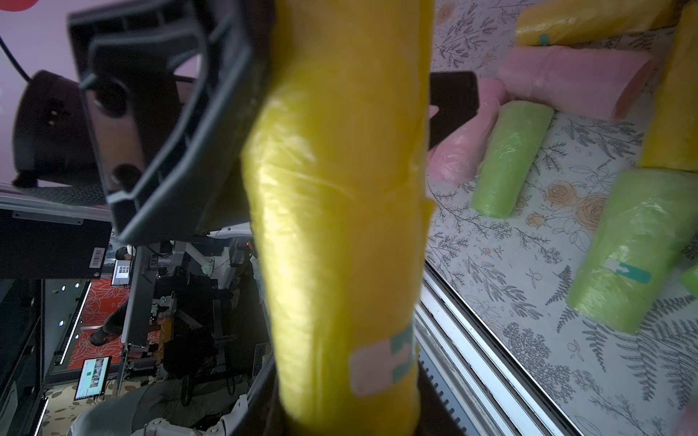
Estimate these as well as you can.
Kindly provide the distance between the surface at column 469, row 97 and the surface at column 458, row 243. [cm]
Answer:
31.1 centimeters
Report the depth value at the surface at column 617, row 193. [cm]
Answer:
23.5 centimeters
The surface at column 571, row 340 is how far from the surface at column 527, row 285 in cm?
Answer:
6.3 centimeters
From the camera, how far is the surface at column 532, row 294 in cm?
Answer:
30.2 centimeters
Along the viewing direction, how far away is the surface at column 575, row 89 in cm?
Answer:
26.7 centimeters
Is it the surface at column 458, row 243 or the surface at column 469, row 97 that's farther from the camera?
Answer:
the surface at column 458, row 243
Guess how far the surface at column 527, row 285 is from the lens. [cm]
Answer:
30.8 centimeters
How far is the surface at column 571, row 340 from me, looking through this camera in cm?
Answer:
27.0 centimeters
